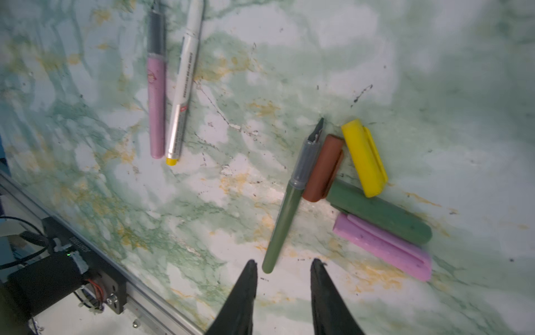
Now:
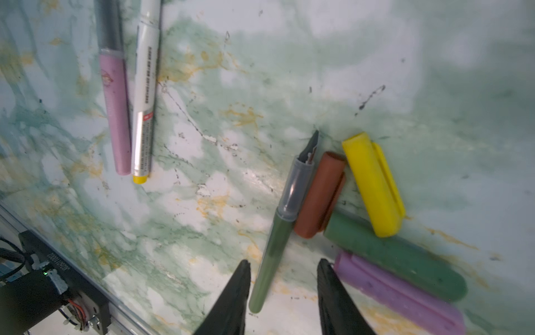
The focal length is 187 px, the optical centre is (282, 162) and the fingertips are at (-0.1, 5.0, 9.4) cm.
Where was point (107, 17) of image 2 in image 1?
[156, 28]
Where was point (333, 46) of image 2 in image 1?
[335, 55]
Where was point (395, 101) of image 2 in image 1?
[380, 96]
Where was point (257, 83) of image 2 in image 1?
[276, 82]
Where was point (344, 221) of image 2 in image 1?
[342, 188]
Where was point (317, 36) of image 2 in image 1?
[323, 48]
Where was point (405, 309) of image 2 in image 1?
[387, 254]
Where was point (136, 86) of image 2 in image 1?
[177, 83]
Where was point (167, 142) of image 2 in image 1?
[197, 130]
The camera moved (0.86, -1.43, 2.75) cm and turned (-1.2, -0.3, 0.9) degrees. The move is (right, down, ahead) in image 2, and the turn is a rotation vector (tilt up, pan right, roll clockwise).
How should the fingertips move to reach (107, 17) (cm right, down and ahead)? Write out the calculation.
Match in image 1: (156, 28)
Lens distortion: small
Without the rotation = (156, 28) rotated by (1.2, 0.3, -0.9) degrees = (153, 25)
Parallax in x = 153 - 107 = 46 px
Pixels from centre = 153 - 282 = -129 px
Depth = (focal length × move right - pixels from centre × move ahead) / parallax = (187 × 0.86 - (-129) × 2.75) / 46 = (160.82 - (-354.75)) / 46 = 515.57 / 46 = 11.2 cm
Right of the camera ≈ -10.6 cm
Down from the camera ≈ -8.2 cm
Offset = (right, down, depth) - fingertips = (-10.6, -8.2, 11.2) - (-0.1, 5.0, 9.4) = (-10.5, -13.2, 1.8) cm
Between the fingers? no
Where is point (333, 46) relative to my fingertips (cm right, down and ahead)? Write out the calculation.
Match in image 1: (335, 55)
Lens distortion: small
Without the rotation = (335, 55) rotated by (1.2, 0.3, -0.9) degrees = (335, 49)
Parallax in y = 49 - 46 = 3 px, too small to triangulate
Depth ≈ 7.8 cm
Right of the camera ≈ 2.1 cm
Down from the camera ≈ -4.5 cm
Offset = (right, down, depth) - fingertips = (2.1, -4.5, 7.8) - (-0.1, 5.0, 9.4) = (2.2, -9.5, -1.6) cm
Between the fingers? no
